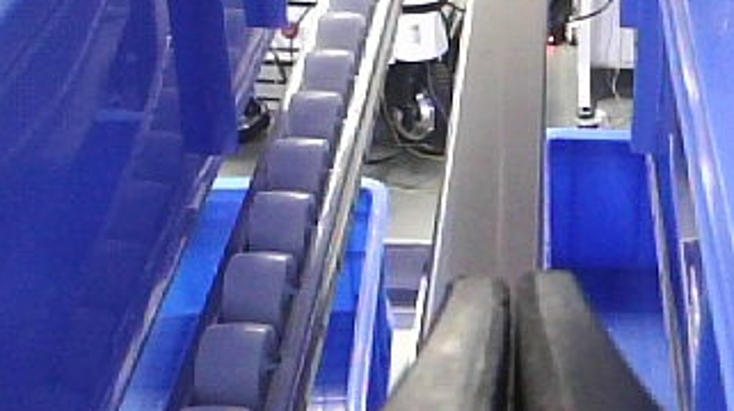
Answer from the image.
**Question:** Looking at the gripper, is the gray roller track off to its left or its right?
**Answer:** Left

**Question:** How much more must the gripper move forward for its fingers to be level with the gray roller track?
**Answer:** Approx. 12.0 inches

